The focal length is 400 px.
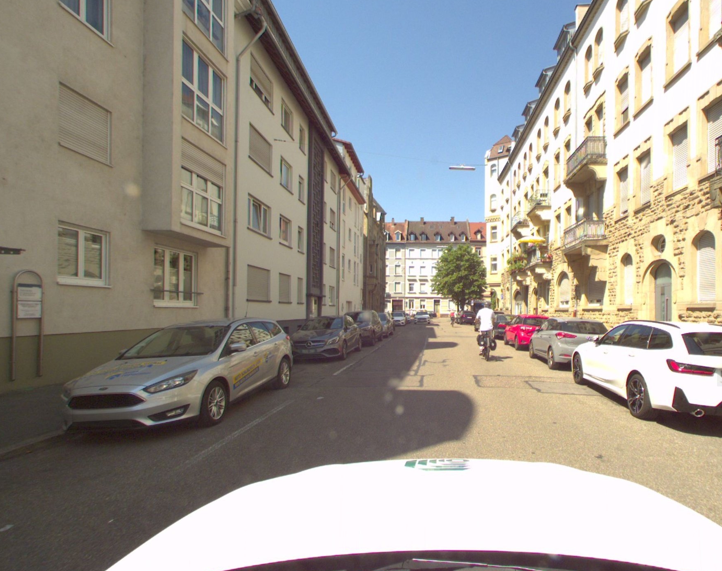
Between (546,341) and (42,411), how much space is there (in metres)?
11.0

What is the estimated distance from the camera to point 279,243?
65.8 feet

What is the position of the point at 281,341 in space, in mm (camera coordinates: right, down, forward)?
(-1542, 1156, 8502)

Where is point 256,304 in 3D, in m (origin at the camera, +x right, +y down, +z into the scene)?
(-4.11, 0.84, 17.47)

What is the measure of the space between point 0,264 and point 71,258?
146 centimetres

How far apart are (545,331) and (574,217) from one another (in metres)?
12.0

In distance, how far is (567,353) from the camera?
968cm

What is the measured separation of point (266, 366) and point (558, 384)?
19.3 ft

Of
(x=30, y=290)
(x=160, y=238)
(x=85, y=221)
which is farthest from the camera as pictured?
(x=160, y=238)

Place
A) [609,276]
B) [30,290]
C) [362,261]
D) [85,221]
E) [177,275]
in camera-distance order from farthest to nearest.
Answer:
[362,261]
[609,276]
[177,275]
[85,221]
[30,290]

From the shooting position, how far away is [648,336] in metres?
5.34

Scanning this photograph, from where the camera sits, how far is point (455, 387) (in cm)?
758

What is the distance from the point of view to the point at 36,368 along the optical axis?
8748mm

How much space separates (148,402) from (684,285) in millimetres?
13423

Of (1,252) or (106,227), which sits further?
(106,227)

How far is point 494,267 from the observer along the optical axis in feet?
141

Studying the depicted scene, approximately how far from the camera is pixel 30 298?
28.2 feet

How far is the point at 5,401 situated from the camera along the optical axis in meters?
7.67

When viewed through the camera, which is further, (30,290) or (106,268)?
(106,268)

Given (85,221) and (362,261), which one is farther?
(362,261)

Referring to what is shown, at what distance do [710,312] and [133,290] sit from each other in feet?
49.5

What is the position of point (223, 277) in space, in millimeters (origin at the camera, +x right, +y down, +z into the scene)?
(-4592, -216, 14992)

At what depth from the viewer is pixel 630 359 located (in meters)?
5.56
